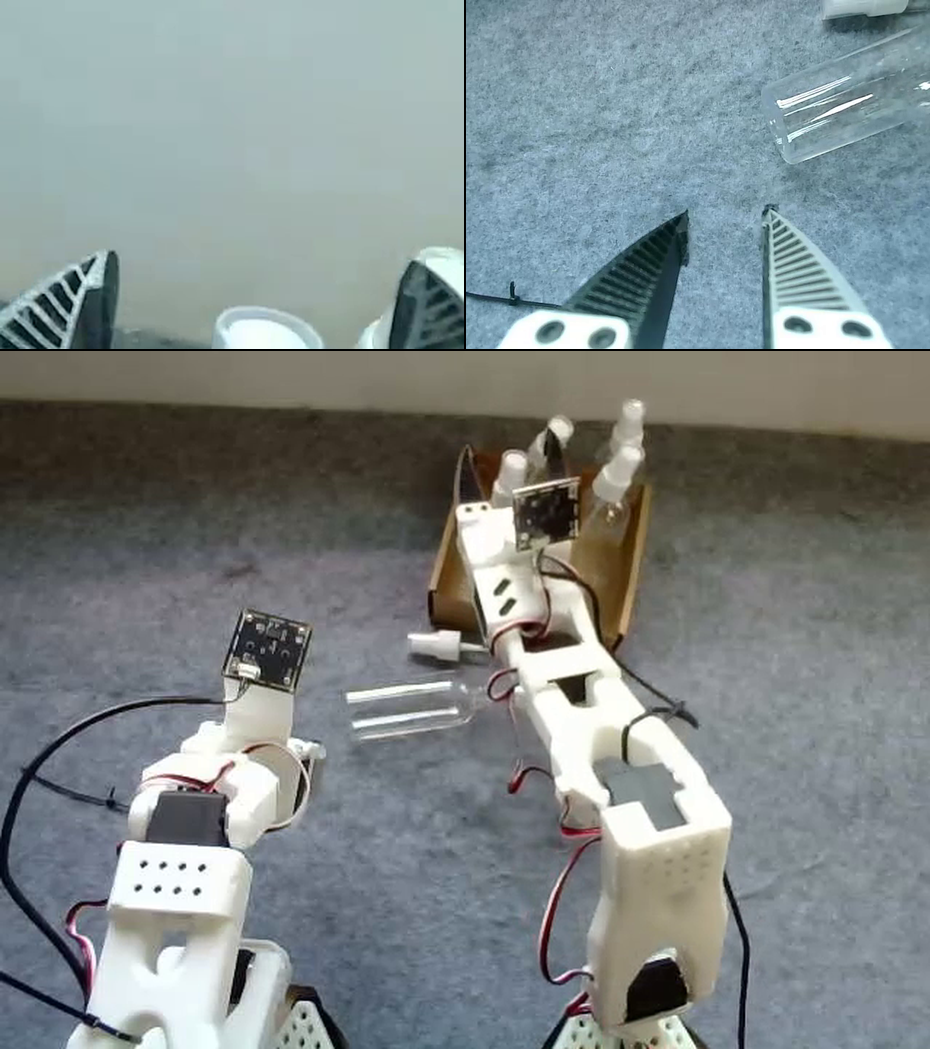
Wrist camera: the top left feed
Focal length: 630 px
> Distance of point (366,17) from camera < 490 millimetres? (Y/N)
Y
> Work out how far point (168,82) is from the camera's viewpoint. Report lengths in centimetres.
29.4 centimetres
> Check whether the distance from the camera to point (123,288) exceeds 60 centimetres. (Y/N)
N
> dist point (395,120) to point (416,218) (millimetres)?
46 millimetres
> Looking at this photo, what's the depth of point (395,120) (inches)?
11.0 inches
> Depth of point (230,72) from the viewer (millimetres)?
287 millimetres
